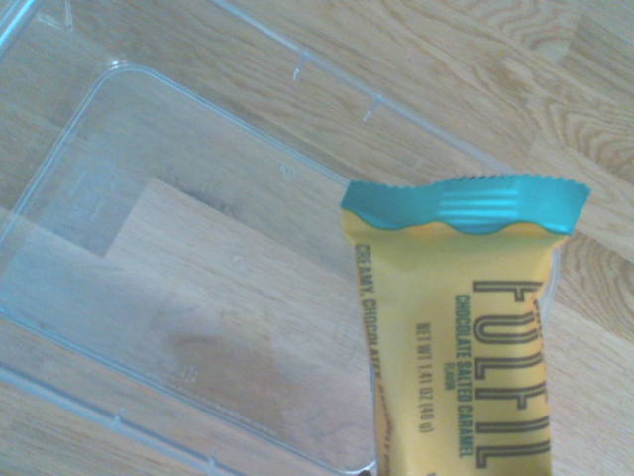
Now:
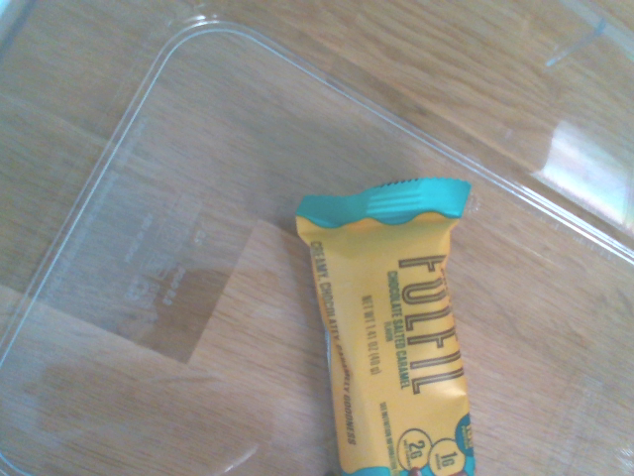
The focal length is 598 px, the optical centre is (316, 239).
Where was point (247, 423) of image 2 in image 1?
[139, 295]
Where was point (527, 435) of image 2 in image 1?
[327, 317]
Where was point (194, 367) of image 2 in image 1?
[108, 260]
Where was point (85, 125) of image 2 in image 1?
[49, 120]
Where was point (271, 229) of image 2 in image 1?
[159, 182]
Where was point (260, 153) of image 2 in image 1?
[154, 138]
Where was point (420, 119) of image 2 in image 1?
[258, 121]
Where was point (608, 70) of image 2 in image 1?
[387, 95]
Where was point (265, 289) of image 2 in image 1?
[154, 217]
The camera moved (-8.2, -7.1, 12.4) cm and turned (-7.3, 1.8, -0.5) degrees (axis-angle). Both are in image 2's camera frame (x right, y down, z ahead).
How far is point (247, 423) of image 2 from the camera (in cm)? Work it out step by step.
Match in image 1: (139, 295)
Lens distortion: small
Corrected for the turn = (139, 295) rotated by (7.3, -1.8, 0.5) degrees = (119, 217)
Disparity in y = 217 - 423 = -206 px
Pixels from centre = 217 - 239 = -22 px
Depth = (focal length × move down - pixels from centre × move ahead) / disparity = (598 × (-7.1) - (-22) × 12.4) / (-206) = (-4245.8 - (-272.8)) / (-206) = -3973 / (-206) = 19.3 cm
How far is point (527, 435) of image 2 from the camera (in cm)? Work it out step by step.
Match in image 1: (327, 317)
Lens distortion: small
Corrected for the turn = (327, 317) rotated by (7.3, -1.8, 0.5) degrees = (308, 240)
Disparity in x = 308 - 527 = -219 px
Pixels from centre = 308 - 316 = -8 px
Depth = (focal length × move right - pixels from centre × move ahead) / disparity = (598 × (-8.2) - (-8) × 12.4) / (-219) = (-4903.6 - (-99.2)) / (-219) = -4804.4 / (-219) = 21.9 cm
